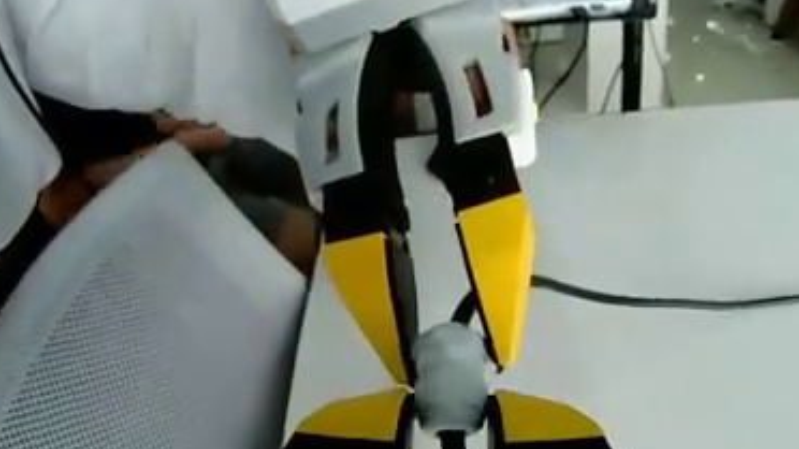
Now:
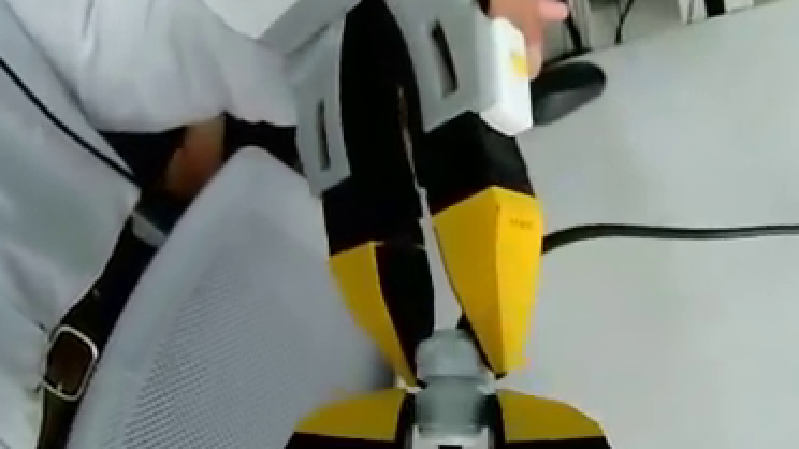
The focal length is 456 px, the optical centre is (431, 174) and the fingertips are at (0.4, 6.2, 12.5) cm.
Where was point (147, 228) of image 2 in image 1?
[49, 206]
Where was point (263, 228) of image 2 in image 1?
[167, 229]
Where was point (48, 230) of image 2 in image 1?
out of view
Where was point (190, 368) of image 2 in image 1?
[78, 362]
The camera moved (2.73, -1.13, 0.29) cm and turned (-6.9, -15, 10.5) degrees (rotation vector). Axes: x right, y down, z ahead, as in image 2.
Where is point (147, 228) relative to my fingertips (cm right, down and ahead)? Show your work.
Match in image 1: (49, 206)
Lens distortion: too large to triangulate
Depth ~ 27.9 cm
Right of the camera ~ -20.4 cm
Down from the camera ~ 3.9 cm
Offset = (right, down, depth) - fingertips = (-20.4, 3.9, 27.9) - (0.4, 6.2, 12.5) = (-20.8, -2.3, 15.4) cm
Between the fingers? no
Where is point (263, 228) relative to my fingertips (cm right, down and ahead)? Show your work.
Match in image 1: (167, 229)
Lens distortion: too large to triangulate
Depth ~ 31.6 cm
Right of the camera ~ -12.3 cm
Down from the camera ~ 4.0 cm
Offset = (right, down, depth) - fingertips = (-12.3, 4.0, 31.6) - (0.4, 6.2, 12.5) = (-12.7, -2.2, 19.1) cm
Between the fingers? no
